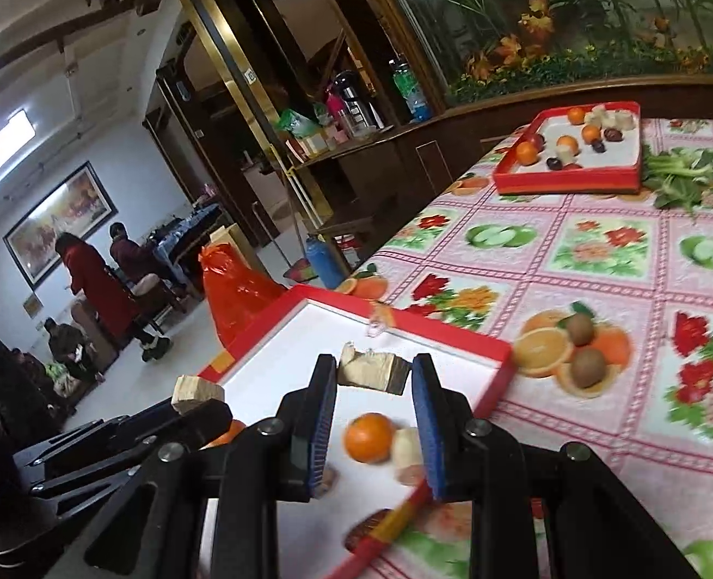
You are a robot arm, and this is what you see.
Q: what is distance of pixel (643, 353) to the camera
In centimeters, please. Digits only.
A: 15.4
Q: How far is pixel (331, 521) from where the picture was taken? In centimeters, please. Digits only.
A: 16.7
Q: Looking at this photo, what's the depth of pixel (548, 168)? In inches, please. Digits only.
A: 15.2
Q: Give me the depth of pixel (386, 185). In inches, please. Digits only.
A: 63.0
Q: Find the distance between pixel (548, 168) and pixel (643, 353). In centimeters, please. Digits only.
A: 32.2
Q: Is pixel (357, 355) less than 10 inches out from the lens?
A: yes
